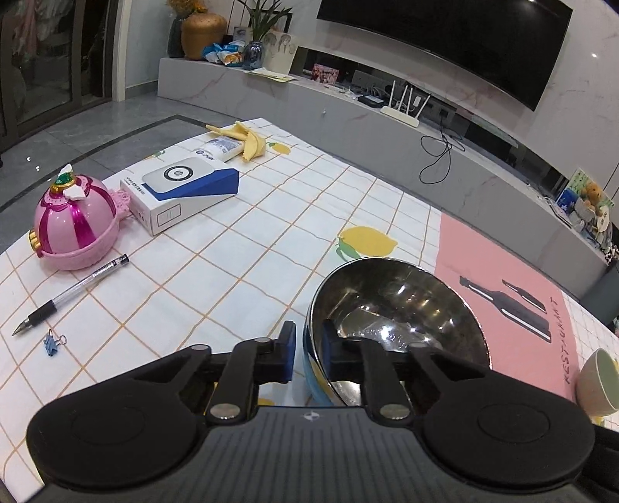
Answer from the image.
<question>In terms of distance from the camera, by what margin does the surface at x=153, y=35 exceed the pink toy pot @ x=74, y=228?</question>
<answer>About 121.1 centimeters</answer>
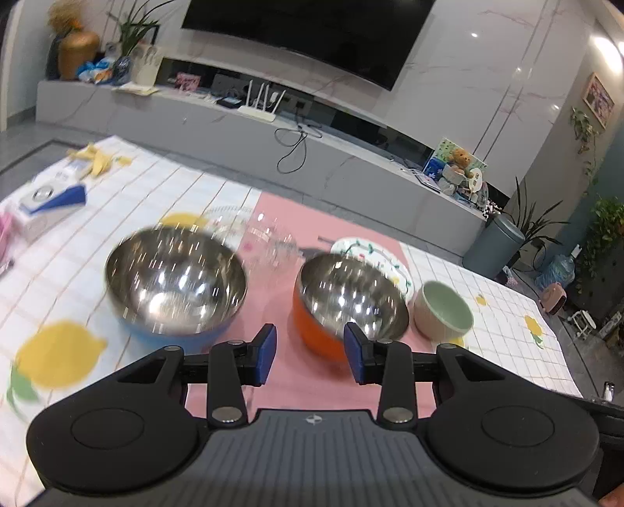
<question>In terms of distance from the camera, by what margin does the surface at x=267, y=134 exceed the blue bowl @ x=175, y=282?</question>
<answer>About 108.7 centimeters</answer>
